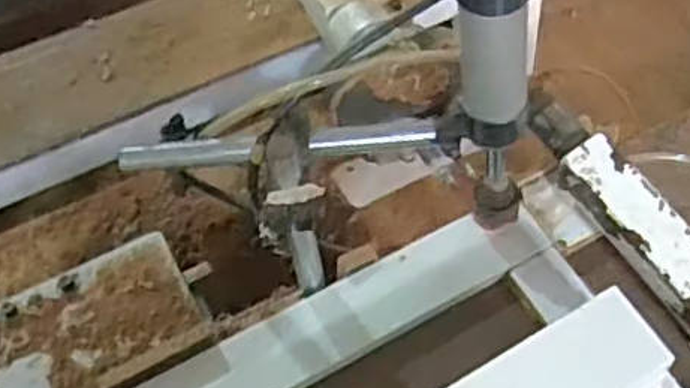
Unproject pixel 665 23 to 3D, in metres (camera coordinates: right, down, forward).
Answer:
(0.792, -0.423, 2.038)

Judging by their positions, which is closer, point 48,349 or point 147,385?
point 147,385

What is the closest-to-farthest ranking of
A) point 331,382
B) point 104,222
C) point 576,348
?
point 576,348
point 331,382
point 104,222

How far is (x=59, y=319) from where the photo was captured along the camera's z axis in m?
0.803

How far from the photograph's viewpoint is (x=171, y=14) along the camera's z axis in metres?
0.934

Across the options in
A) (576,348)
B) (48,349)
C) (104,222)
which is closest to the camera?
(576,348)

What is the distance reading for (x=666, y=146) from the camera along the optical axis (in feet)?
2.530

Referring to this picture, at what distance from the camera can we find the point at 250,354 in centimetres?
68.1

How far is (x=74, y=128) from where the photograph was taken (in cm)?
85.9

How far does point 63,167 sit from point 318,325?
1.132 feet

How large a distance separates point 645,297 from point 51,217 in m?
0.756

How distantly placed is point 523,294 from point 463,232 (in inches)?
2.79

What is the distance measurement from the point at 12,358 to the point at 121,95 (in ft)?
0.857

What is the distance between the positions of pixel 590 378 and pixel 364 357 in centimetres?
20.2

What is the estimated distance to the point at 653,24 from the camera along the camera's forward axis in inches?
80.20

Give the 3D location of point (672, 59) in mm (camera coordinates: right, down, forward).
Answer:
(815, -335, 2049)

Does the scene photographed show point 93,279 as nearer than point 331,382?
No

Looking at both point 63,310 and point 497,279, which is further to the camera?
point 63,310

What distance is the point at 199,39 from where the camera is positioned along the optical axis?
2.994ft

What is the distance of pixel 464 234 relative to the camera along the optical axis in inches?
28.16

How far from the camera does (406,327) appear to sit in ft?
2.256

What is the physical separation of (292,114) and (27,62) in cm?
42.1

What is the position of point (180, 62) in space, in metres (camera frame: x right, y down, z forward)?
(-0.163, -0.134, 0.901)
